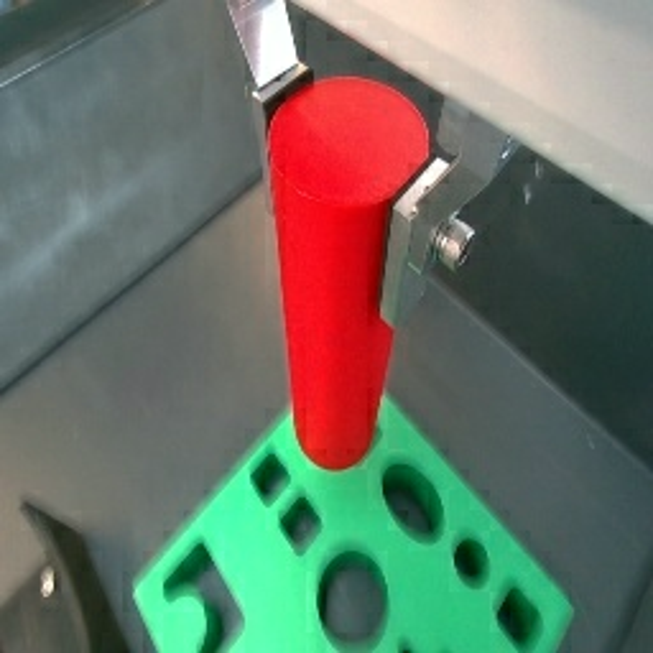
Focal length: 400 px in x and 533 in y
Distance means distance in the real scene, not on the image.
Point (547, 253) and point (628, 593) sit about 22.5 cm from each other.
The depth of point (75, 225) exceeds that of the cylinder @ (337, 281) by 33.9 cm.
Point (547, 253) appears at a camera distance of 36.5 cm.
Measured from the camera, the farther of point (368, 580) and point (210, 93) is point (210, 93).
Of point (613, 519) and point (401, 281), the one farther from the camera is point (613, 519).
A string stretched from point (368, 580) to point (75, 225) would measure 44.1 cm.
